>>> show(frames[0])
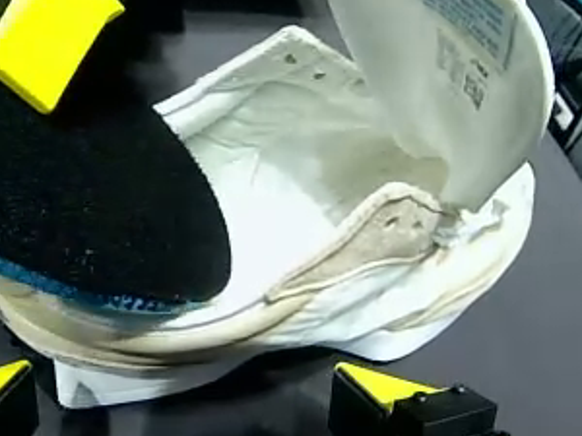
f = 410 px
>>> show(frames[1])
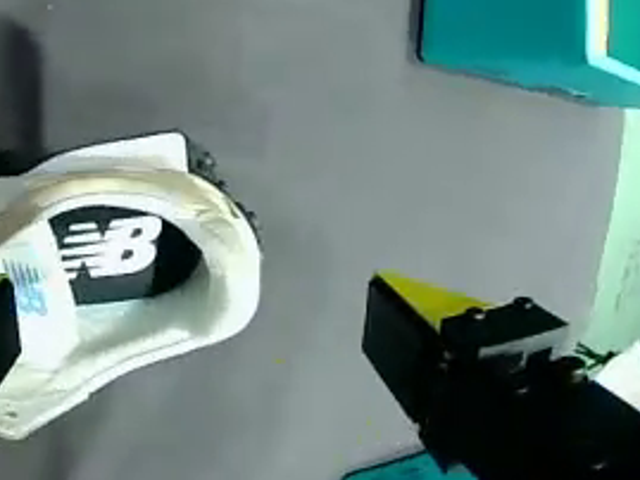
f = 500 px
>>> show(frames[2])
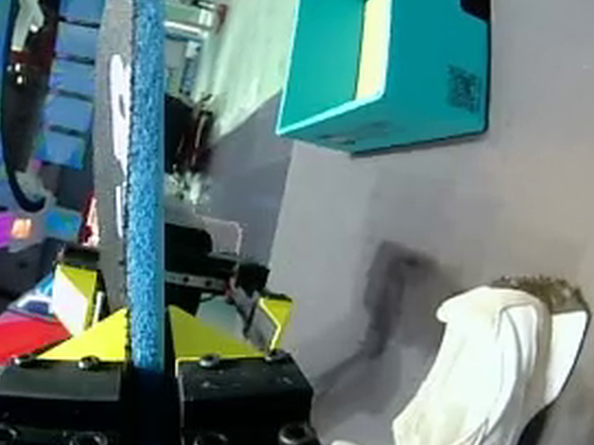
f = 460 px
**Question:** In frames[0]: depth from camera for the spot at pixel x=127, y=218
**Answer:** 89 millimetres.

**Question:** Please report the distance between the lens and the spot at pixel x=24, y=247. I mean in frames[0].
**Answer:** 57 millimetres.

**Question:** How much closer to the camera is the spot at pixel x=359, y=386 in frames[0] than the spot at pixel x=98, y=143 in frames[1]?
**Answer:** 148 millimetres.

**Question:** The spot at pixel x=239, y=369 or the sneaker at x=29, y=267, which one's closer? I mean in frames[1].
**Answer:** The sneaker at x=29, y=267.

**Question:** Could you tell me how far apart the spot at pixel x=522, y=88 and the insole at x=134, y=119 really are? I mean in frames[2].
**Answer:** 444 millimetres.

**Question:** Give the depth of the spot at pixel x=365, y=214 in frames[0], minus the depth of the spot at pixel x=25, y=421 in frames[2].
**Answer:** 31 millimetres.

